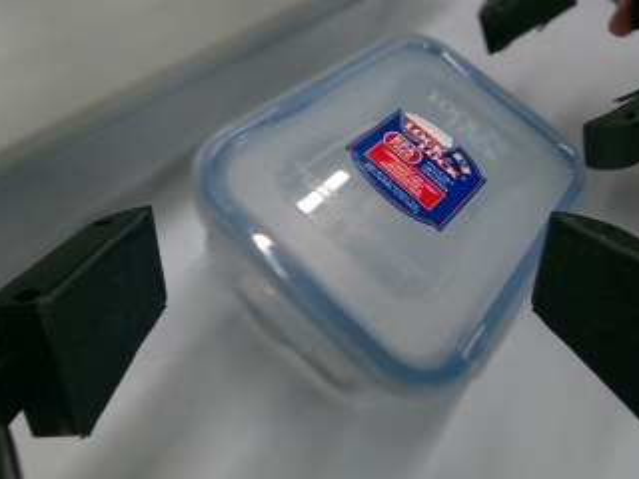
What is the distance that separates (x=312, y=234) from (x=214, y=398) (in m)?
0.062

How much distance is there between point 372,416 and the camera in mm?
142

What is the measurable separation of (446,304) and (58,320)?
0.281 ft

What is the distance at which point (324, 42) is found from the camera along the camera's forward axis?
234mm

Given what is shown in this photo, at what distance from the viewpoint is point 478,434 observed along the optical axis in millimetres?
149

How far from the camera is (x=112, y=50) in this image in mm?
174

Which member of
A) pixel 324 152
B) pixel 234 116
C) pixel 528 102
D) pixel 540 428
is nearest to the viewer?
pixel 324 152

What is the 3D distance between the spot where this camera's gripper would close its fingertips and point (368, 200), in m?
0.015

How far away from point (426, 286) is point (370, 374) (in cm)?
2.7

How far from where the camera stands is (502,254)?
125 millimetres

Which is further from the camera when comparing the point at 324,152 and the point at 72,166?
the point at 72,166

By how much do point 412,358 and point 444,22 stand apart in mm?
250

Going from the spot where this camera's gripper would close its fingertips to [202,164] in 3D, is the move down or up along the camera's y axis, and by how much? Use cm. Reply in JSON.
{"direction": "up", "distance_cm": 2.2}

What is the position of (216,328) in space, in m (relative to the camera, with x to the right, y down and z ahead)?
(-0.034, 0.029, 0.143)

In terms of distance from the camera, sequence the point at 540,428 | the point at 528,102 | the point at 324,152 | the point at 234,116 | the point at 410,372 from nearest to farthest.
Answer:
1. the point at 410,372
2. the point at 324,152
3. the point at 540,428
4. the point at 234,116
5. the point at 528,102

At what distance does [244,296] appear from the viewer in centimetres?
15.1

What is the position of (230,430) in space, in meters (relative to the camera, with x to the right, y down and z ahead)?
(-0.027, 0.057, 0.129)

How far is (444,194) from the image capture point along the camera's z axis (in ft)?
0.421

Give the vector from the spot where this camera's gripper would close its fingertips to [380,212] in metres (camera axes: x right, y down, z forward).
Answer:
(0.007, -0.009, 0.007)

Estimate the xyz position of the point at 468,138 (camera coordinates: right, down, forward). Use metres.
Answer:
(0.050, -0.034, 0.145)

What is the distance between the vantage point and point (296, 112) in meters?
0.130

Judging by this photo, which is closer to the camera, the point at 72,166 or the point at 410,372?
the point at 410,372

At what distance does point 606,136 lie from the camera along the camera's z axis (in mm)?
134

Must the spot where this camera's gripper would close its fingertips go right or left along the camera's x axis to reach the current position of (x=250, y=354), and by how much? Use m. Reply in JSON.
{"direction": "left", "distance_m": 0.032}

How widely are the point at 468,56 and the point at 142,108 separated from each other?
0.195 metres

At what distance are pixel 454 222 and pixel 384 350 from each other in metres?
0.045

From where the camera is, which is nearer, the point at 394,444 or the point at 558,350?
the point at 394,444
